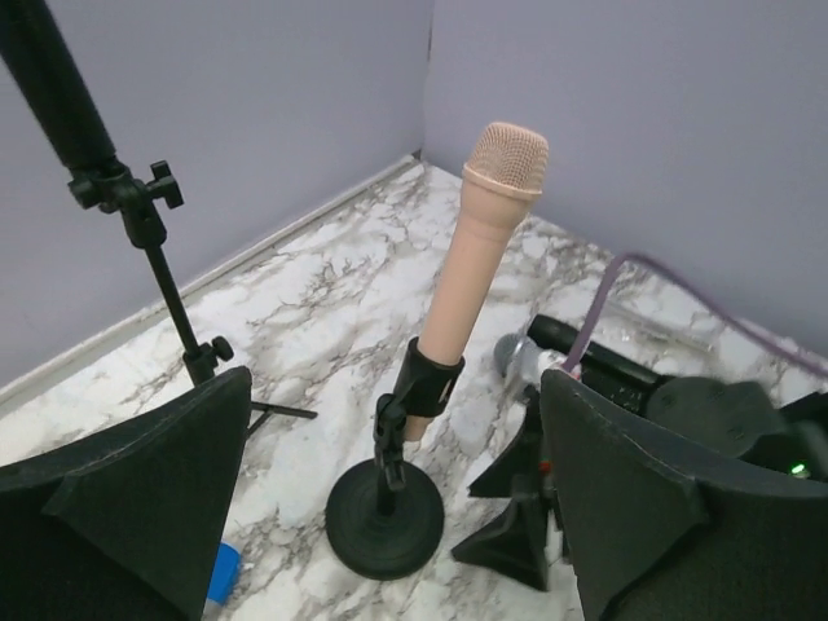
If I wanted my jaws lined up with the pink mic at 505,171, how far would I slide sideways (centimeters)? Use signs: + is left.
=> -6
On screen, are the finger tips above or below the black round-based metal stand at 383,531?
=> above
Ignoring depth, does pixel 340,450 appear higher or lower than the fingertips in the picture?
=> lower
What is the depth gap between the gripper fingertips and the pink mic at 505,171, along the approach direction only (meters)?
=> 0.17
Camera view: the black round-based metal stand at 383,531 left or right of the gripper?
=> left
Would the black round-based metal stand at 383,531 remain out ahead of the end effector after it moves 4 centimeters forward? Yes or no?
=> yes
